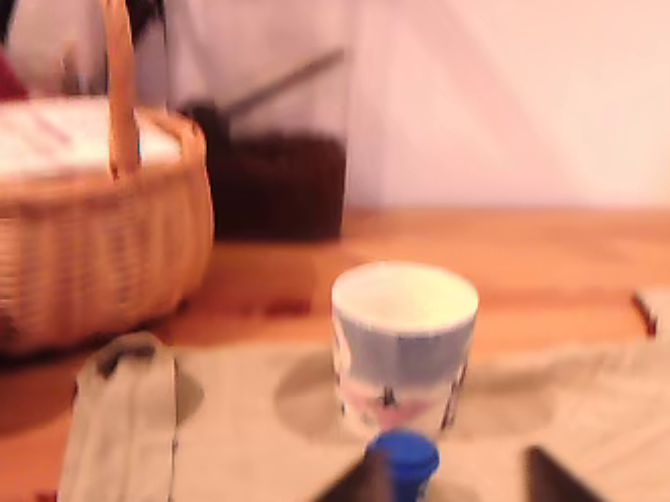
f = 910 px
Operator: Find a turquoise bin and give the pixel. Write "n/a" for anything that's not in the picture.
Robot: n/a
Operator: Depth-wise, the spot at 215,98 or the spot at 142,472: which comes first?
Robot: The spot at 142,472.
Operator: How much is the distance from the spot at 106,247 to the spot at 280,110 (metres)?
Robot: 0.30 m.
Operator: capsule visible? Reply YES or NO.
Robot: YES.
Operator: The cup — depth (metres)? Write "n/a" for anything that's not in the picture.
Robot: 0.47 m.
